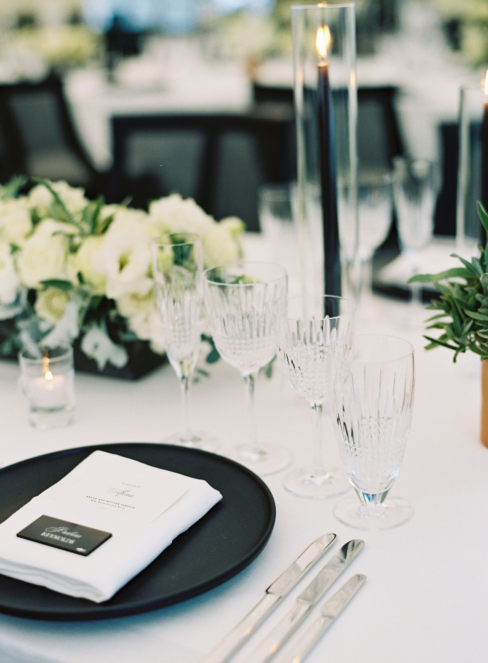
Looking through the camera, the spot at pixel [331, 552] is about 102 cm away.
Of the black place card near [64, 535] and the black dining chair near [203, 158], nearest the camera position is the black place card.
The depth offset of the spot at pixel [470, 178] relative to the spot at pixel [56, 467] is 25 cm.
